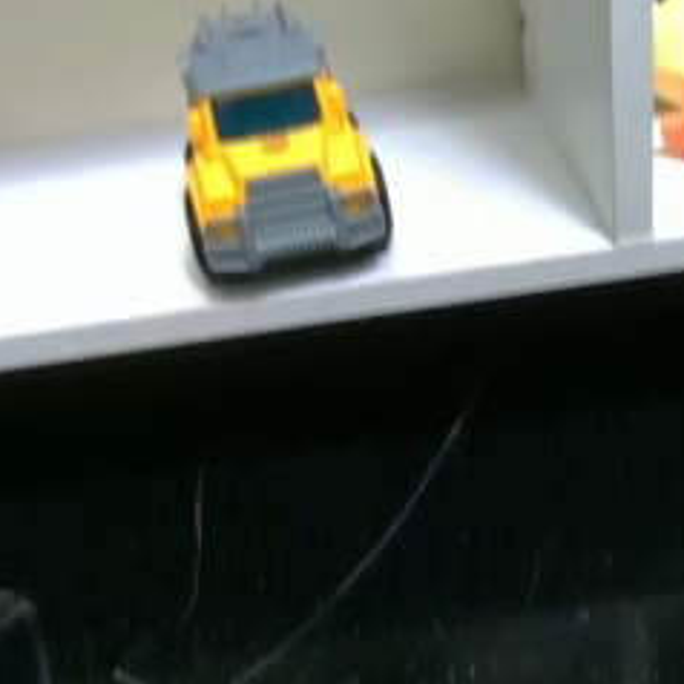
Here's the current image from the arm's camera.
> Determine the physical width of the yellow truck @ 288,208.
57mm
